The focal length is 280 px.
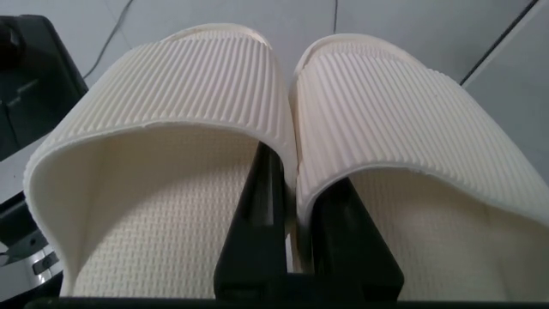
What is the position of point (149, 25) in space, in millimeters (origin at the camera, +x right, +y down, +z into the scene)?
(-370, -390, 850)

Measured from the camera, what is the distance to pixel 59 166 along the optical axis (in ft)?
0.33

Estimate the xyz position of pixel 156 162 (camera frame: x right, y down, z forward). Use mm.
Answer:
(-52, 4, 128)

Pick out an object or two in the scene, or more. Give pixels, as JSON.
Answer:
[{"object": "white slippers", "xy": [171, 112]}]

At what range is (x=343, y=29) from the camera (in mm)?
521

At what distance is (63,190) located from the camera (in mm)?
106

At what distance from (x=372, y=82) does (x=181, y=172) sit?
91mm

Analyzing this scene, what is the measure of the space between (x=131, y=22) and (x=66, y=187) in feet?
3.10

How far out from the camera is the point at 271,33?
75.9cm

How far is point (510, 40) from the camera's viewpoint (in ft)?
0.87

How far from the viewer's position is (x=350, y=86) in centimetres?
11.3

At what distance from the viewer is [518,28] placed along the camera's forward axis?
25.2 centimetres

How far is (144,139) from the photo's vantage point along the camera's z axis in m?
0.13
